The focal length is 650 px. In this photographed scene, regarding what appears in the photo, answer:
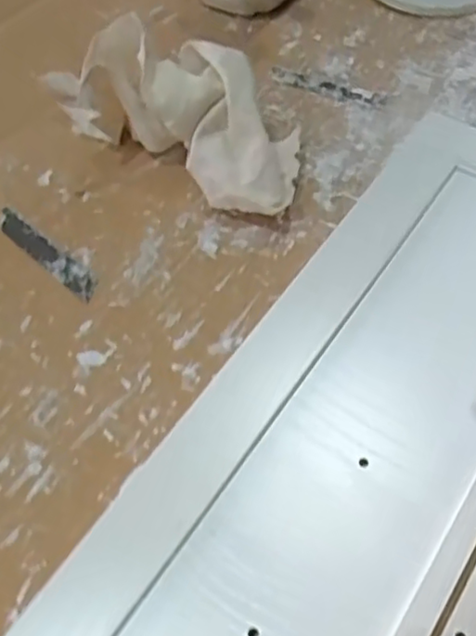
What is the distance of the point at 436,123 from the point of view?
442mm

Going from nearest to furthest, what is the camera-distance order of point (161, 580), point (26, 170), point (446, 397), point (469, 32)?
point (161, 580), point (446, 397), point (26, 170), point (469, 32)

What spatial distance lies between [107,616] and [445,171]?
0.329m

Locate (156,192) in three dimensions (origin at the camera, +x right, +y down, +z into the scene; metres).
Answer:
(-0.053, -0.082, 0.439)

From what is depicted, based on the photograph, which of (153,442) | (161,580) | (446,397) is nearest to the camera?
(161,580)

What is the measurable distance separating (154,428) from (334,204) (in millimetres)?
188

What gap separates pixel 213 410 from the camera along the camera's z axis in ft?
1.138

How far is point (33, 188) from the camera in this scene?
1.483 ft

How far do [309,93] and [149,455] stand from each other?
299 mm

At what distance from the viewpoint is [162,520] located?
0.315 meters

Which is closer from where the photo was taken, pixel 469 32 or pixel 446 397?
pixel 446 397

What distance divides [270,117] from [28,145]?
17.2 cm

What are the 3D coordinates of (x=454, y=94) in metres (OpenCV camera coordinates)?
(0.159, -0.163, 0.478)

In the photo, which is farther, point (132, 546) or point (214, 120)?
point (214, 120)

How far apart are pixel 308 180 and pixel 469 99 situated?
0.140 meters

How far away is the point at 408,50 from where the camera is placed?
20.02 inches

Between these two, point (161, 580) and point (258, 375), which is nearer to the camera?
point (161, 580)

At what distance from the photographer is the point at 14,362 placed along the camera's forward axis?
374 millimetres

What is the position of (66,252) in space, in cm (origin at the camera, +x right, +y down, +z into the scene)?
(-10.6, -4.0, 41.6)

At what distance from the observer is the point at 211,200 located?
1.381 ft

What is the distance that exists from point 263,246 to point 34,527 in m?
0.207

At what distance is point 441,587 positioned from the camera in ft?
0.910

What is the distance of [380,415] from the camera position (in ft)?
1.262
